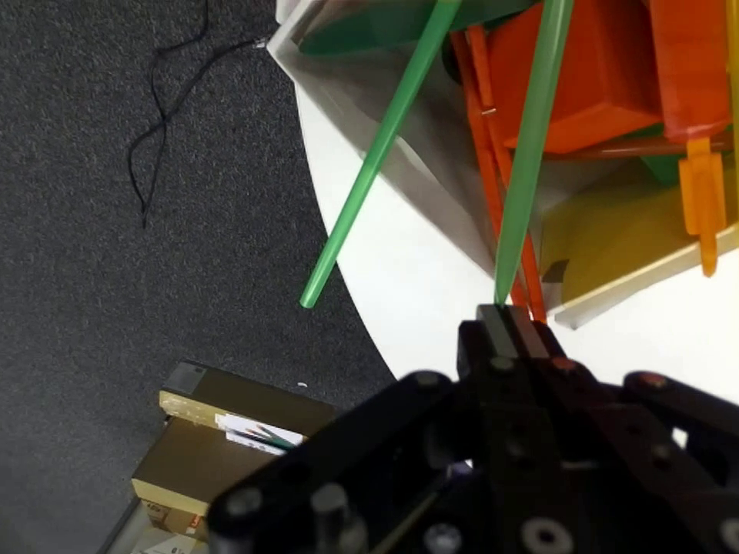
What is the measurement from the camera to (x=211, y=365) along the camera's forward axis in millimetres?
1945

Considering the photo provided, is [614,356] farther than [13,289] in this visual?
No

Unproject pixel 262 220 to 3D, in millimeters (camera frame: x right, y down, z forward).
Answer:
(-279, -150, 1409)

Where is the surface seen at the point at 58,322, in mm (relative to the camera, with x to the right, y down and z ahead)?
(-1160, 169, 2044)

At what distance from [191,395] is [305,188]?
0.971 m

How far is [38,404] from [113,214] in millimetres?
1515

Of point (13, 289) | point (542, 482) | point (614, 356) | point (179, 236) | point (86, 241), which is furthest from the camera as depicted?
point (13, 289)

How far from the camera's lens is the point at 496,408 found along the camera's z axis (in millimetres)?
100

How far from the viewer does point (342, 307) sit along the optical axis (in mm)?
1538

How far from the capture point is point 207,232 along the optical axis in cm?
150.3

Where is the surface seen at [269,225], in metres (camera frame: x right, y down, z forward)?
(-0.262, -0.136, 1.414)

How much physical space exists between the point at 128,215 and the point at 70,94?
35.5 cm

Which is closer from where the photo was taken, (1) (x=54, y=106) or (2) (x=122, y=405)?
(1) (x=54, y=106)

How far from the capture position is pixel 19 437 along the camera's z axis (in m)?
2.938

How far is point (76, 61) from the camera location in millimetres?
1263

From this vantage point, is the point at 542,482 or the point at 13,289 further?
the point at 13,289

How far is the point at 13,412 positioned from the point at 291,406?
5.742ft

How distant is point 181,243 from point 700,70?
5.041 ft

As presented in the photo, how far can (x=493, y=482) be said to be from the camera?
0.080 metres

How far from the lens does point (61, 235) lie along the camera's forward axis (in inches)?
66.94

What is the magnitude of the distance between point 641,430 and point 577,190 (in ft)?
0.789

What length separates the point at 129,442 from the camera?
2574 millimetres

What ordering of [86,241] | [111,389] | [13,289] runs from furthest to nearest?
1. [111,389]
2. [13,289]
3. [86,241]
